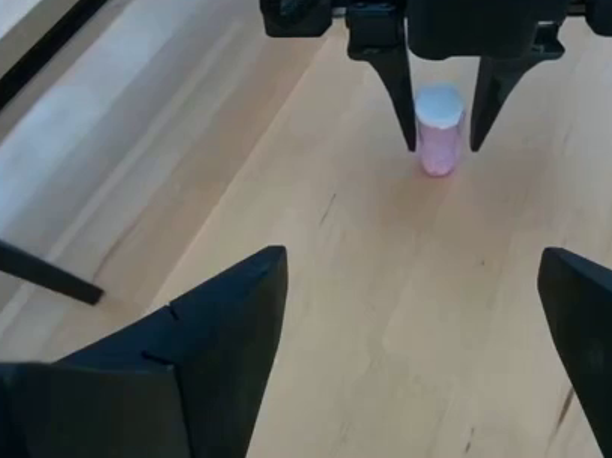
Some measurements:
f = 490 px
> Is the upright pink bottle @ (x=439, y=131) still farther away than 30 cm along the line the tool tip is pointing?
nope
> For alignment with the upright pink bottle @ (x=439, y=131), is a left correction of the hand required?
nope
